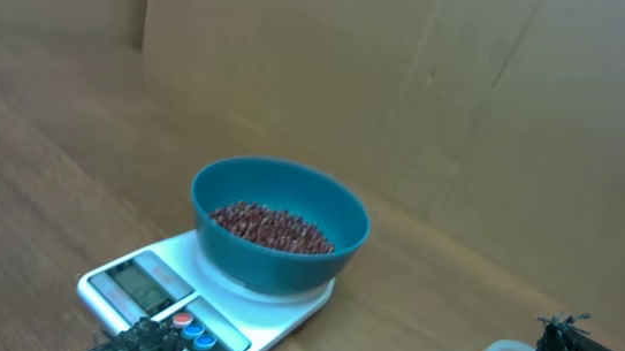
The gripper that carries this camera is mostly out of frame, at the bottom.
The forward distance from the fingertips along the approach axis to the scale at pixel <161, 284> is 19 centimeters.
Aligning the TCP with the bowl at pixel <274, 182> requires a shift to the left.
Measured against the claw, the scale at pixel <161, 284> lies left.
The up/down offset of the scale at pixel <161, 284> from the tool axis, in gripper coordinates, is 13 centimeters down.
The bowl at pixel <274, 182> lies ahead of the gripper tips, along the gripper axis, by 32 centimeters.
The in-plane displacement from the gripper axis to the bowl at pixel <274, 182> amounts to 10 centimeters left and 8 centimeters down.
